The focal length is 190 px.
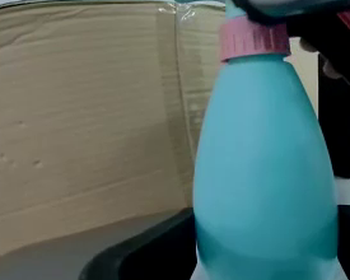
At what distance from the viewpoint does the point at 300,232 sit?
55 mm

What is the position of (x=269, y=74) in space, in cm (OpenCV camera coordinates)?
(3.0, -2.2, 5.6)

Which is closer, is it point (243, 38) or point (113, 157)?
point (243, 38)

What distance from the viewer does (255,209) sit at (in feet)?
0.198

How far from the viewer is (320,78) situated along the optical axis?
6.62 inches

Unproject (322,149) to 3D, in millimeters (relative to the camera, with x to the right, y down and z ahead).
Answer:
(51, 5, 55)

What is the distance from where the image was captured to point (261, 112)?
5.7 centimetres

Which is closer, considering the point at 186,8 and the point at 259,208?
the point at 259,208

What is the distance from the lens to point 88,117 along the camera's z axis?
6.97 inches

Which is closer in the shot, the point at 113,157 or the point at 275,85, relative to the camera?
the point at 275,85

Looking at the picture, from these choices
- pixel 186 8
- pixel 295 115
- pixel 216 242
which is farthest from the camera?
pixel 186 8

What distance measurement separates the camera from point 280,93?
55mm

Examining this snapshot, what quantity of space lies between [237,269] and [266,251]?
0.057 feet

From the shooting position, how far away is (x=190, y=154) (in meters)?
0.210

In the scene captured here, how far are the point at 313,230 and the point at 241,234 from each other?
1.06 inches

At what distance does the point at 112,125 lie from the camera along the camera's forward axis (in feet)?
0.603

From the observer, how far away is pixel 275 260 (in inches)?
2.37

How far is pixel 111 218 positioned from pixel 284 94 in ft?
0.650

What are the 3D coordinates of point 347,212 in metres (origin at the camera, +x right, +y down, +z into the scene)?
(0.062, 0.032, 0.053)

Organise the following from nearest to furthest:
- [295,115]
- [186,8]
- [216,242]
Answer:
[295,115]
[216,242]
[186,8]

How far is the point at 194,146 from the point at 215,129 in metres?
0.140

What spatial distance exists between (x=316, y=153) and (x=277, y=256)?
42 millimetres

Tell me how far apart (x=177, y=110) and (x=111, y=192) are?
0.330 ft
